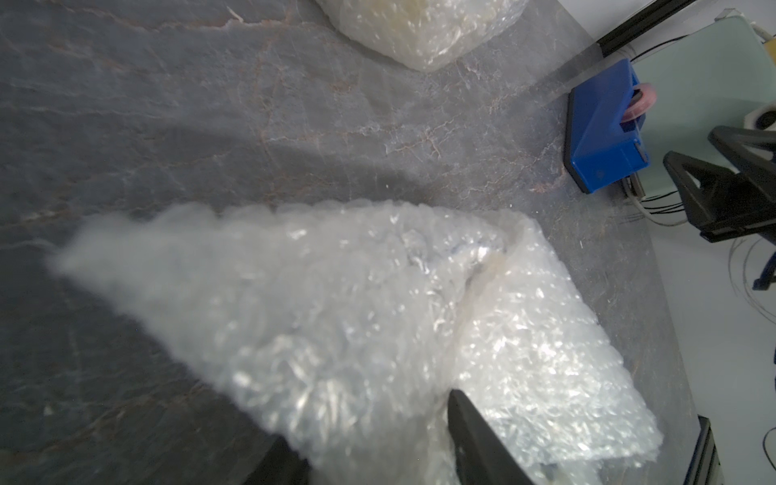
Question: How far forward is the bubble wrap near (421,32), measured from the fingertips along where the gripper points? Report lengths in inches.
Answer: 3.5 inches.

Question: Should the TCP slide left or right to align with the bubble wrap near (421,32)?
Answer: Right.

